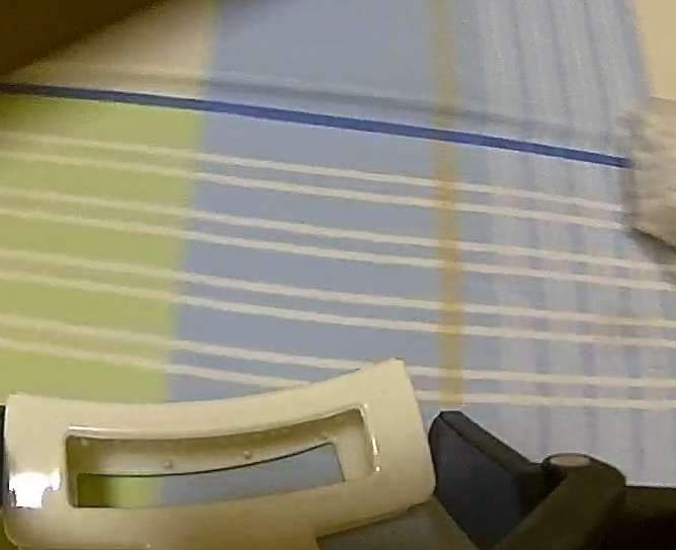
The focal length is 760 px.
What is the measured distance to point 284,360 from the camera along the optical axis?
0.596 feet

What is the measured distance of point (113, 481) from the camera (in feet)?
0.48

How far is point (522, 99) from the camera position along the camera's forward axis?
0.22 m

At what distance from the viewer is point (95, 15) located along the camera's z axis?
0.645 feet

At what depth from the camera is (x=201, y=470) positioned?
0.487ft

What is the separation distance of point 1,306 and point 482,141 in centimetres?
13.9

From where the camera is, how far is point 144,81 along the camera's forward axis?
0.663ft

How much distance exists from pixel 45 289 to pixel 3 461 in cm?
5.8

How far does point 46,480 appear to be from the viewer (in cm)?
13.0

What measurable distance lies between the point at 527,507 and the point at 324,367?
8.0cm

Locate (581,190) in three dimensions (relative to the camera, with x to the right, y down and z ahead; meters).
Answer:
(0.073, -0.024, 0.215)

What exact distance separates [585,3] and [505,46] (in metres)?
0.04

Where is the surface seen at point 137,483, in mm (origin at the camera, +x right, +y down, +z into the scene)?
(-40, 43, 147)

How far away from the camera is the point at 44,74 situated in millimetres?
198

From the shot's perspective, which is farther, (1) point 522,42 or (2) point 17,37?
(1) point 522,42

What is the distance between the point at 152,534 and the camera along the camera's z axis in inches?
5.15

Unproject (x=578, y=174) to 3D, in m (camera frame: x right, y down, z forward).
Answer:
(0.072, -0.029, 0.217)

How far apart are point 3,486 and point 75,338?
2.06 inches

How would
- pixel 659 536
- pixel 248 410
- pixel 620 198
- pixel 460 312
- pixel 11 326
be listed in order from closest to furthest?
pixel 659 536 → pixel 248 410 → pixel 11 326 → pixel 460 312 → pixel 620 198

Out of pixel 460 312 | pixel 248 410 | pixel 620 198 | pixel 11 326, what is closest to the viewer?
pixel 248 410

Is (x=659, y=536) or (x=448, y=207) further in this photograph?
(x=448, y=207)

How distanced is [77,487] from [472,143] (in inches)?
5.56

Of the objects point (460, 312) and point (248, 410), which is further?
point (460, 312)
